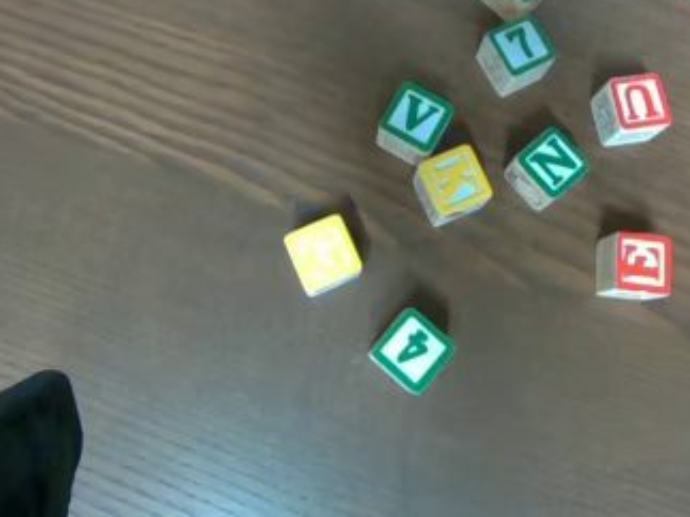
[request] The yellow block seen at x=323, y=253 — how wide is it in reality? Use a full sentence.
[reply] In reality, the yellow block seen at x=323, y=253 is 2.9 cm wide.
[request] The green-edged block seen at x=413, y=349 — how wide is it in reality? Use a full sentence.
[reply] In reality, the green-edged block seen at x=413, y=349 is 3.1 cm wide.
[request] For this image, determine the depth of the green-edged block seen at x=413, y=349. Use a full sentence.
[reply] The depth at the green-edged block seen at x=413, y=349 is 33.0 cm.
[request] Give me the direct distance from the green-edged block seen at x=413, y=349 to the yellow block seen at x=323, y=253. Use a full sentence.
[reply] Going straight from the green-edged block seen at x=413, y=349 to the yellow block seen at x=323, y=253 covers 6.3 cm.
